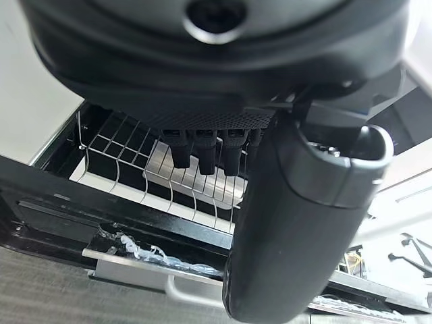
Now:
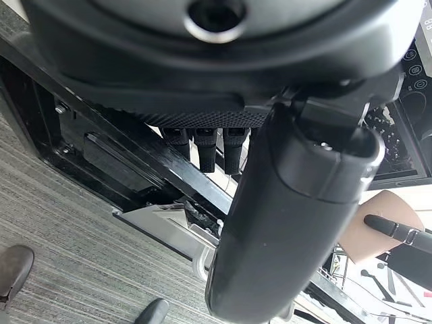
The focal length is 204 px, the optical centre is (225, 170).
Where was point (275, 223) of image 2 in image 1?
on the gripper
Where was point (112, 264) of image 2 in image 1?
out of view
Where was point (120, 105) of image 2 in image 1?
on the gripper
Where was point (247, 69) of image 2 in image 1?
on the gripper
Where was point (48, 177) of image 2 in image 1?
[23, 296]
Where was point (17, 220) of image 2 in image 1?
out of view
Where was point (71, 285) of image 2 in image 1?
out of view
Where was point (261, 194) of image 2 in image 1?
on the gripper
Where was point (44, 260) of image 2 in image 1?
out of view
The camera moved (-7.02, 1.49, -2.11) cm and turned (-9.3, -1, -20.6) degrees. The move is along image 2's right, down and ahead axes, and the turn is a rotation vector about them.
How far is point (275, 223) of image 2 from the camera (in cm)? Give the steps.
In image 1: it moves with the camera, so can't triangulate
Depth by eye ≈ 6.1 cm
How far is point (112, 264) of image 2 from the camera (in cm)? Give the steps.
In image 1: out of view, so can't triangulate
Depth by eye ≈ 59.5 cm
